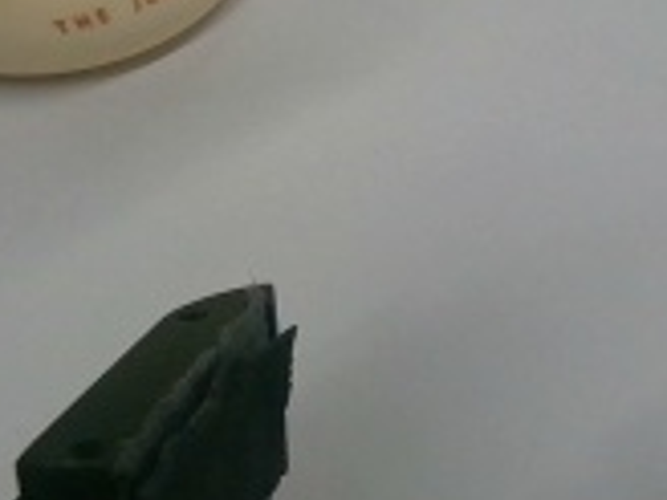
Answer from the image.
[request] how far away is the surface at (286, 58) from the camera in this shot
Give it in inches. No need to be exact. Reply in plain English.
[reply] The surface at (286, 58) appears at a camera distance of 9 in.
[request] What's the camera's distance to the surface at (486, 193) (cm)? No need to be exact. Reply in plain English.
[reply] Seen from the camera, the surface at (486, 193) lies at a depth of 20 cm.
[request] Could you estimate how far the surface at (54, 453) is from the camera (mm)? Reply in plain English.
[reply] Along the camera's viewing axis, the surface at (54, 453) is 71 mm out.
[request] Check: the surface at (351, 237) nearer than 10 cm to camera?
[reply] No
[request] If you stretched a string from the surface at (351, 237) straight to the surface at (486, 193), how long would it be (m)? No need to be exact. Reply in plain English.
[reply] The segment joining the surface at (351, 237) and the surface at (486, 193) has a length of 0.03 m.
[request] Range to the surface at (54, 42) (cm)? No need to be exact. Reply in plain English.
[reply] Looking through the camera, the surface at (54, 42) is about 22 cm away.
